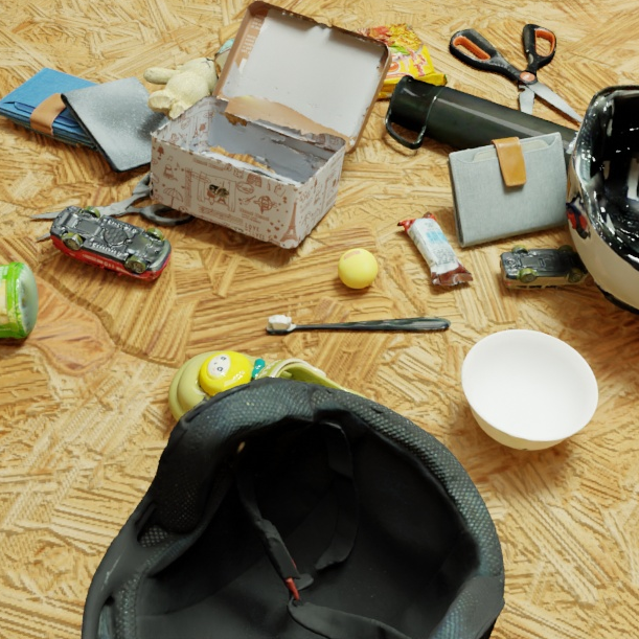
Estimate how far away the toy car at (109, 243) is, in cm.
96.3
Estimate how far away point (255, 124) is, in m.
0.972
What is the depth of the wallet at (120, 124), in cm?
108.2
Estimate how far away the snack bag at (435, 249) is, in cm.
100.1
